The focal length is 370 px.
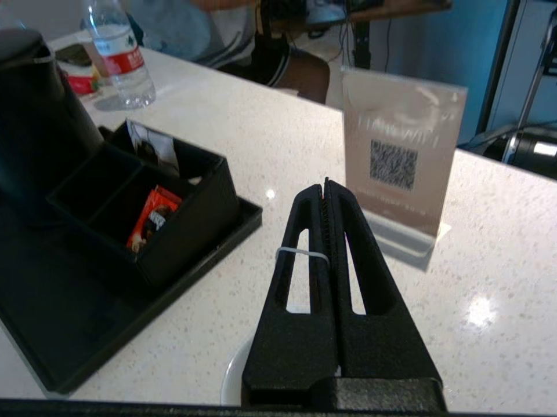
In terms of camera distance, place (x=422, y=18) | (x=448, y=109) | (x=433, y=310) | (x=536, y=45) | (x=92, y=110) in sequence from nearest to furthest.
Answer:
(x=448, y=109) < (x=433, y=310) < (x=92, y=110) < (x=536, y=45) < (x=422, y=18)

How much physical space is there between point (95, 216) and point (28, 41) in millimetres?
189

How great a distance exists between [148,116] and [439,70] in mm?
1273

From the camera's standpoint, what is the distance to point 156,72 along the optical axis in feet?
2.536

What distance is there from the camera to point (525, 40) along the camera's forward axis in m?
1.233

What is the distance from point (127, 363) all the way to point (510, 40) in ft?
4.912

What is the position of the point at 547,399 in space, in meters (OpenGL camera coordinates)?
(0.184, -0.131, -0.244)

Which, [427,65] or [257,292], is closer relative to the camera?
[257,292]

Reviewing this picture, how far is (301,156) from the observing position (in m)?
0.490

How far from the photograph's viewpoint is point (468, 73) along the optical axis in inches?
55.78

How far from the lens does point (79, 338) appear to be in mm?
336

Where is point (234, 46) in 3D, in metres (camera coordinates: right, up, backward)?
(-0.128, 0.482, -1.118)

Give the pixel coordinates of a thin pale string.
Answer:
(316, 255)

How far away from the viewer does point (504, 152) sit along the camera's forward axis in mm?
1015

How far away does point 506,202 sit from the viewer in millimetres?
379

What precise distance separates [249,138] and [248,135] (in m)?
0.011

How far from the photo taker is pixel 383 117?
0.301 meters

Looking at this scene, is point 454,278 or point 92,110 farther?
point 92,110
